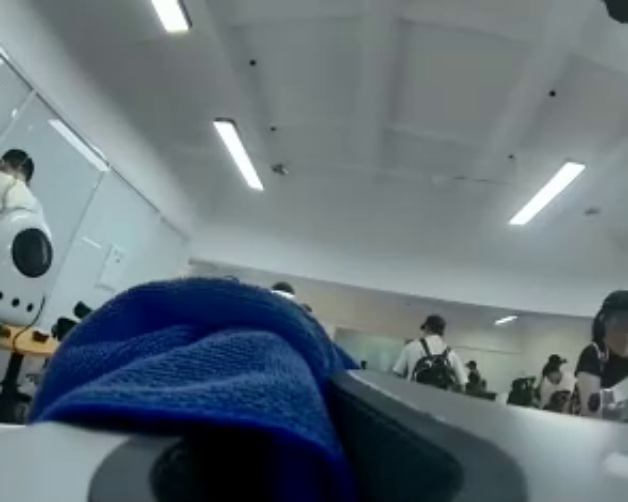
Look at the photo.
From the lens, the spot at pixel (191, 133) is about 12.7 ft away.
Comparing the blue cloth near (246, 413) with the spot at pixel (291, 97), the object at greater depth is the spot at pixel (291, 97).
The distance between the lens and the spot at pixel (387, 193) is 14.3 ft.
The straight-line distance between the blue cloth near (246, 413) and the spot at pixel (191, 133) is 14.5 ft.
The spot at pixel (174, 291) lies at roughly 0.4 ft from the camera.
